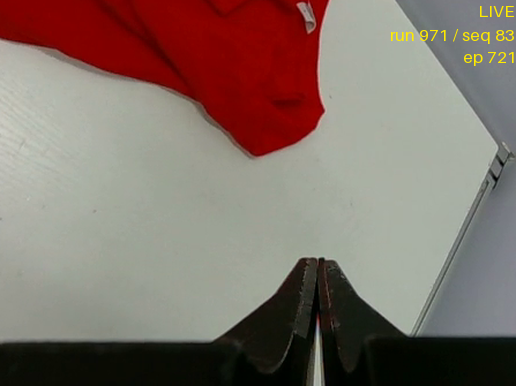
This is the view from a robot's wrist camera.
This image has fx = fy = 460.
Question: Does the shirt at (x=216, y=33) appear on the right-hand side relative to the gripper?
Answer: no

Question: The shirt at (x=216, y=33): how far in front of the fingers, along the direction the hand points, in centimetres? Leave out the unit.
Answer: 30.4

